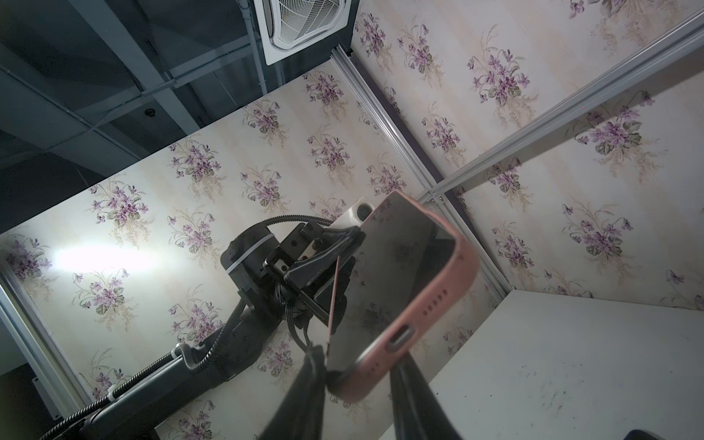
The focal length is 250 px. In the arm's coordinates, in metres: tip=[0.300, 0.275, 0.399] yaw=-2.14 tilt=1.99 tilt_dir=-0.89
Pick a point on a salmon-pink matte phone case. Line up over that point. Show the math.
Salmon-pink matte phone case: at (451, 283)
Where the gripper would land: (354, 358)
Error right in the picture ≈ 0.042 m
Error up in the picture ≈ -0.022 m, after correcting for the viewing angle (in raw pixels, the point is above the landing spot)
Picture right, in the arm's axes = (cos(yaw), sin(yaw)) = (cos(-2.14), sin(-2.14)) = (-0.539, -0.842)
Picture up, in the arm's axes = (-sin(yaw), cos(yaw)) = (0.842, -0.539)
Move = error right * picture right + error up * picture up = 0.042 * (-0.539, -0.842) + (-0.022) * (0.842, -0.539) = (-0.041, -0.024) m
Target = tip + move = (0.300, 0.275) + (-0.041, -0.024) = (0.259, 0.251) m
Distance to move = sqrt((-0.041)^2 + (-0.024)^2) = 0.048 m
Lined up before the move (within 0.02 m)? 0.048 >= 0.02, so no
